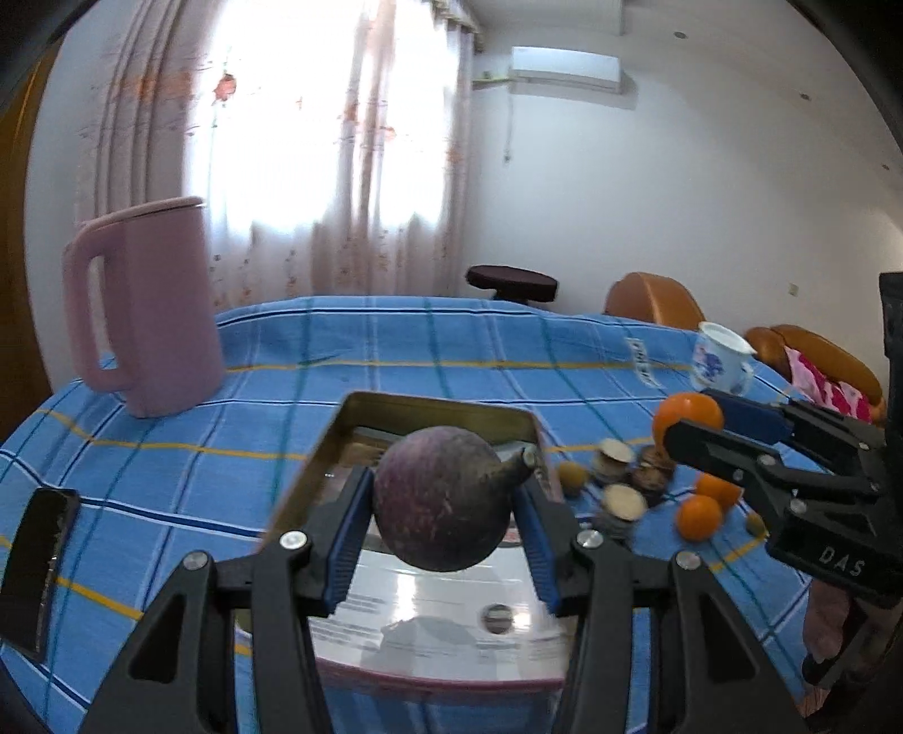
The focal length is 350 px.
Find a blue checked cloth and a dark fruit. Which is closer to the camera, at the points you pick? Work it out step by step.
Blue checked cloth: at (164, 488), depth: about 19.2 cm
Dark fruit: at (443, 488), depth: about 9.5 cm
Depths: 9.5 < 19.2
Answer: dark fruit
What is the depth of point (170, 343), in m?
0.26
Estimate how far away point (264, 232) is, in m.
1.00
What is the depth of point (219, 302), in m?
0.87
